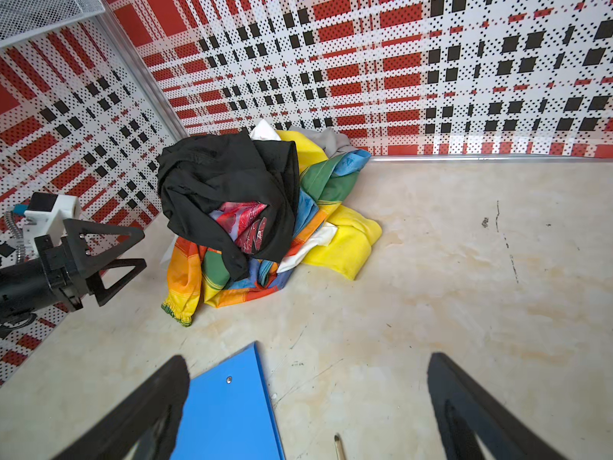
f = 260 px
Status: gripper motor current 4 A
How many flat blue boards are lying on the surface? Just one
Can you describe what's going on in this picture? A heap of crumpled fabric in black, yellow, orange, green and other colours sits on a pale, worn surface, with a dark robotic gripper reaching in from the left. A flat blue object lies near the bottom edge. Behind it all are perforated panels with a red, white and black checked pattern.
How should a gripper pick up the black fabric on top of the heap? Pinch a raised fold and lift slowly so the pieces underneath don't come along.
Report the depth value at the yellow cloth at 353,242. about 40.2cm
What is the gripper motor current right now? The gripper motor current is 4 A.
